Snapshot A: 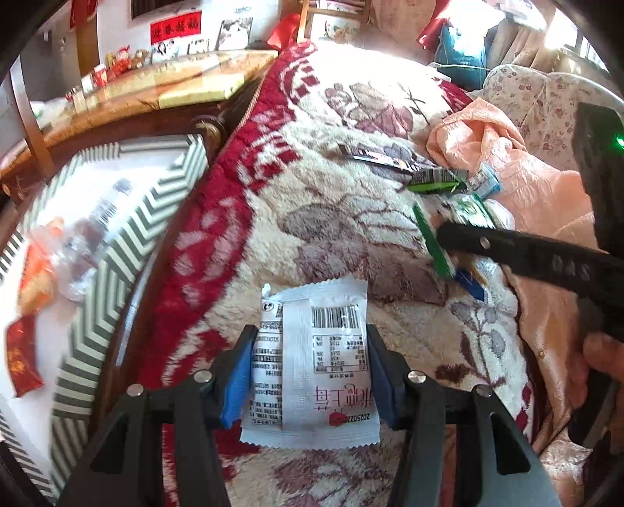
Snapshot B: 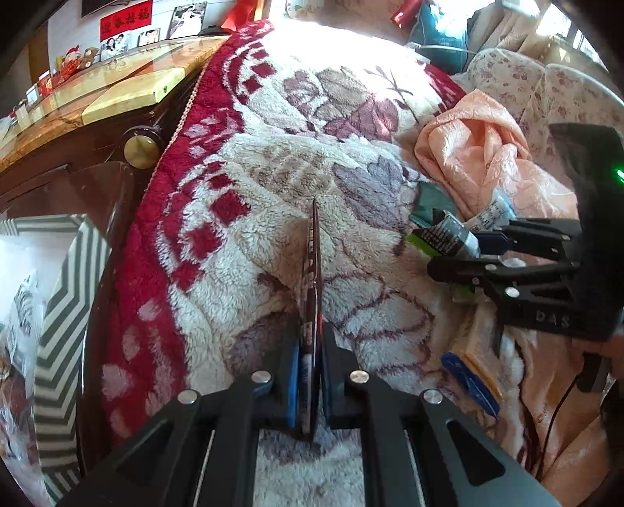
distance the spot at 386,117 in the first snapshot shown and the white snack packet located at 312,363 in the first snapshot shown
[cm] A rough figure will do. 44 cm
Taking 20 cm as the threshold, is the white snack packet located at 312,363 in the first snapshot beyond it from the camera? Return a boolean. false
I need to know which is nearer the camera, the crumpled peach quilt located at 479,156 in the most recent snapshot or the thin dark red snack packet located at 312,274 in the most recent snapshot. the thin dark red snack packet
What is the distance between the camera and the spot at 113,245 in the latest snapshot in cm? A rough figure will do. 13 cm
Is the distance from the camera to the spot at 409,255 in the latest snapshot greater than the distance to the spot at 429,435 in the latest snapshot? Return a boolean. true
